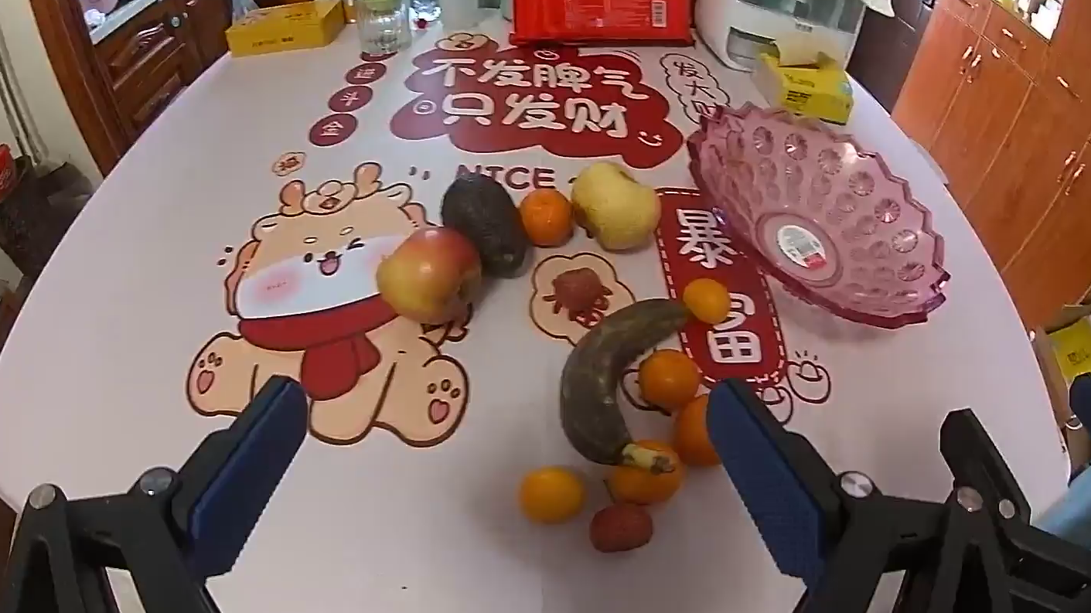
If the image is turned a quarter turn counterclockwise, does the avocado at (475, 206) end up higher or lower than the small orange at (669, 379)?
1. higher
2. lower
2. lower
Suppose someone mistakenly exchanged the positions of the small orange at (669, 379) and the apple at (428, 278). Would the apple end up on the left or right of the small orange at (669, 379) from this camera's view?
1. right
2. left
1. right
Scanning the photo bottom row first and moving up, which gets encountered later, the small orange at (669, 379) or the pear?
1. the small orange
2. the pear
2. the pear
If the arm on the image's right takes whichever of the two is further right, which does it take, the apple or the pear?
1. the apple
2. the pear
2. the pear
